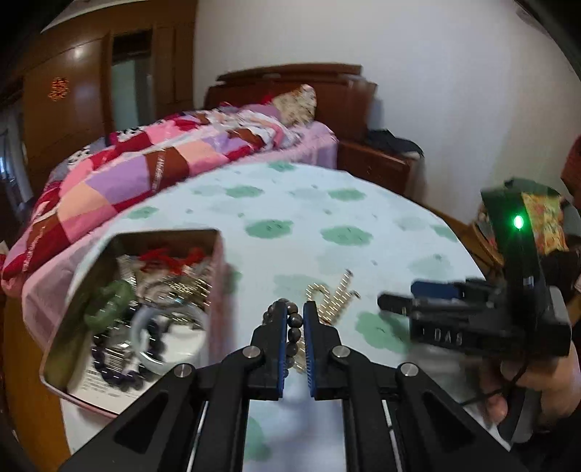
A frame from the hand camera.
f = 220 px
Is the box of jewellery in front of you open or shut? It is open, with the jewellery inside showing.
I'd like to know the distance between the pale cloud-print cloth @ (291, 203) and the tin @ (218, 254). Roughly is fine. 19 cm.
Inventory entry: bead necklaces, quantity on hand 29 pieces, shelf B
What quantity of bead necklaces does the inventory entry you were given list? The entry lists 29 pieces.
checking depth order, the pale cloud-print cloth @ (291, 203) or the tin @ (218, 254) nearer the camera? The tin.
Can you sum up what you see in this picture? Your black gripper reaches over a pale cloth with green patches, where a box of jewellery sits beside some beads and a gold-coloured chain-like piece, with a person's hand holding a black device at the right and a bed with a colourful quilt behind.
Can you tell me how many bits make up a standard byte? Eight bits
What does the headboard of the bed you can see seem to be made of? Dark brown wood
